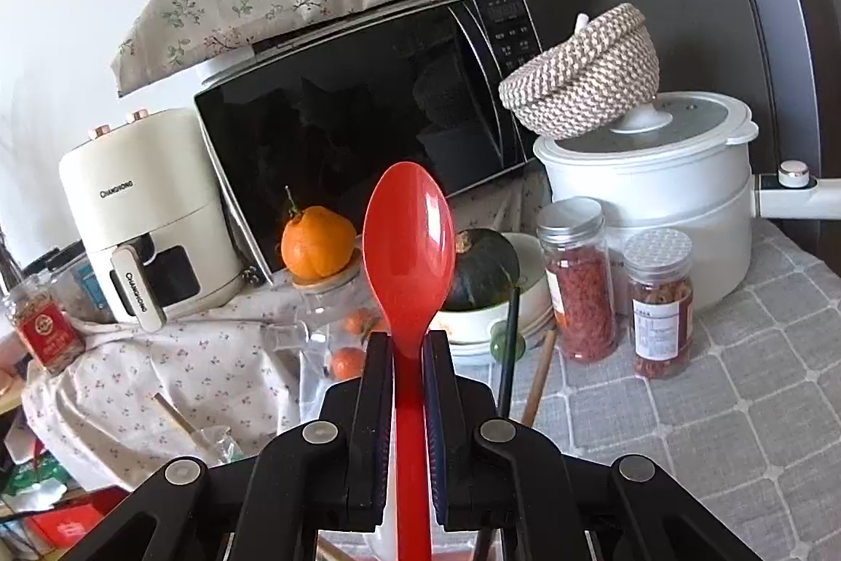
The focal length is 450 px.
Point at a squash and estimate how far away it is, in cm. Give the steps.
Location: (316, 235)
Edges: (293, 274), (326, 208)
Size in the image = √((326 − 293)² + (274 − 208)²) = 74 px
True size ≈ 7.4 cm
Depth = focal length × true size ÷ size in the image = 450 × 7.4 ÷ 74 = 45.0 cm
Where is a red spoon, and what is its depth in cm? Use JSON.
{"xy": [408, 235], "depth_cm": 12.8}
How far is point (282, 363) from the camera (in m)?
0.551
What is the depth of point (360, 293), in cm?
47.9
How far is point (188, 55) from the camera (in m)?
0.402
